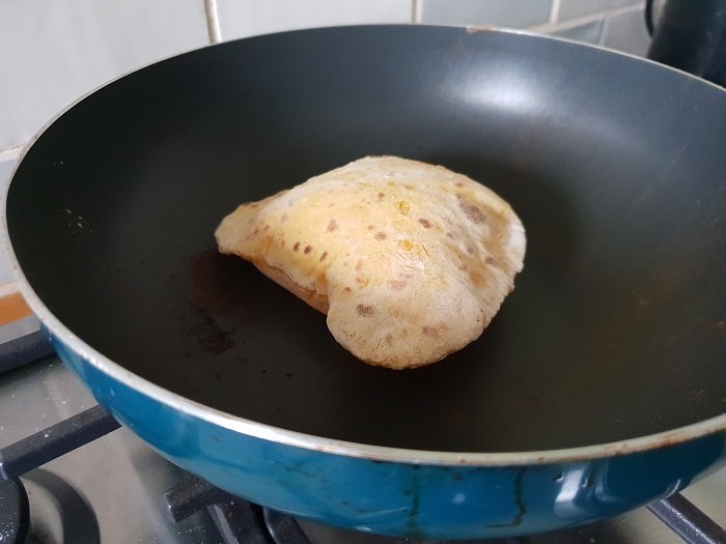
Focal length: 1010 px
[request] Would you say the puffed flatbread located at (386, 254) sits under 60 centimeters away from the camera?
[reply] yes
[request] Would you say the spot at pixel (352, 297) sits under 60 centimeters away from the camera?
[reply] yes
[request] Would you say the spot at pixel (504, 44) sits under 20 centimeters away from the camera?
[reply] no
